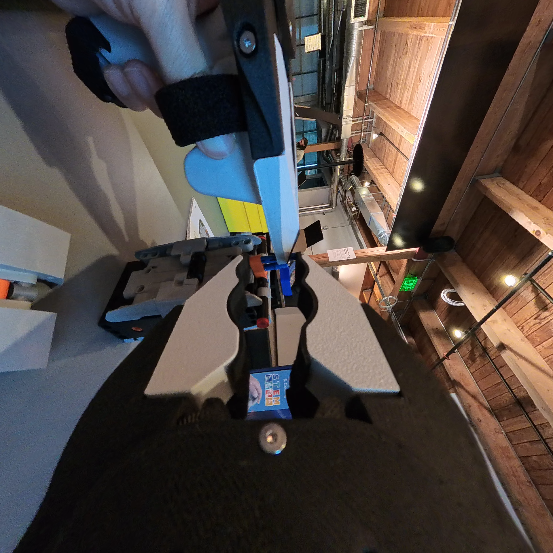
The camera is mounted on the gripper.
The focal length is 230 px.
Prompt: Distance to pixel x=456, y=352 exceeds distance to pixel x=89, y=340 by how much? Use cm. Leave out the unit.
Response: 375

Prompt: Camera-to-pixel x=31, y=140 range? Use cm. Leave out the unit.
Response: 12

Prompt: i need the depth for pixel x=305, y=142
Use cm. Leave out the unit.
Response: 410

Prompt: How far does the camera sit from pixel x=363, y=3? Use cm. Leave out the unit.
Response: 444

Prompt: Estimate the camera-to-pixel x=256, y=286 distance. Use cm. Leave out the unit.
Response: 15

